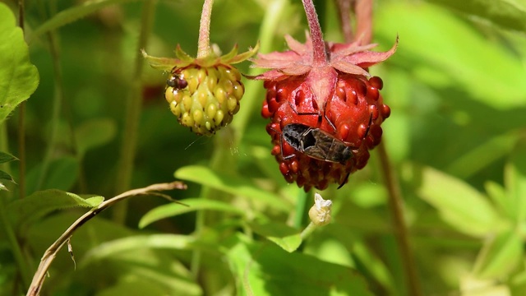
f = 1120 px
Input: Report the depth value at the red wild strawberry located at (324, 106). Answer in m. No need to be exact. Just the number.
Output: 0.10
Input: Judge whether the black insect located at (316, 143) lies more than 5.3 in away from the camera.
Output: No
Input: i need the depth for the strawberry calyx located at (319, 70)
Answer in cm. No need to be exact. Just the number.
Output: 10
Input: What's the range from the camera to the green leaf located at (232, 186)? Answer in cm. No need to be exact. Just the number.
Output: 12
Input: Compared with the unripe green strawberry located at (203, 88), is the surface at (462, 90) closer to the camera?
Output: No
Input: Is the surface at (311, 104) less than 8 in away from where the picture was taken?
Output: Yes
